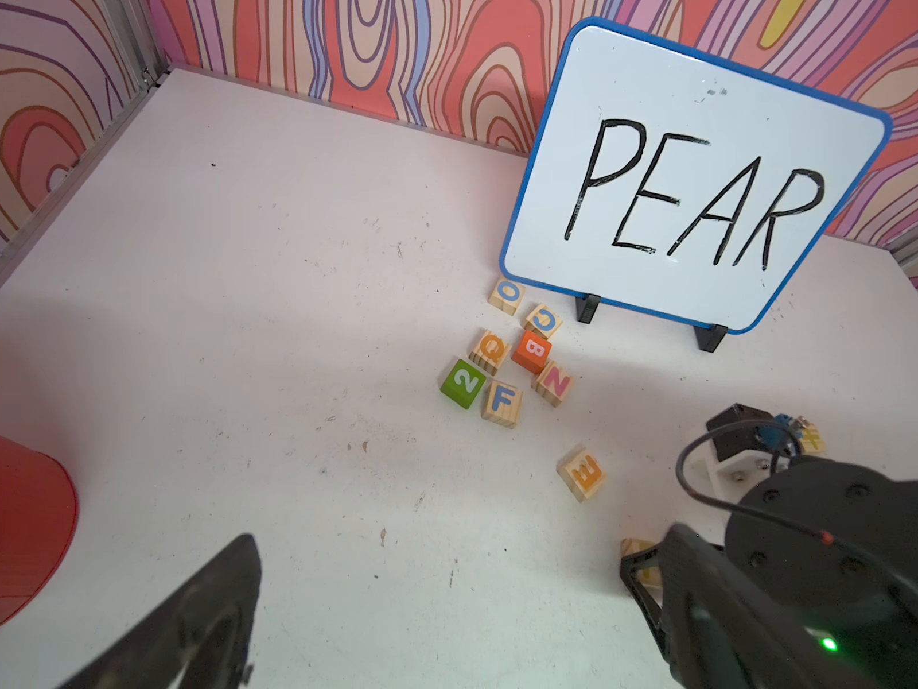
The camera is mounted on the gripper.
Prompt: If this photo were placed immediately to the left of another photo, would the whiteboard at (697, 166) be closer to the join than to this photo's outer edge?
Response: yes

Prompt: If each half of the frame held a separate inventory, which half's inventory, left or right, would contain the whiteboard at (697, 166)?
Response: right

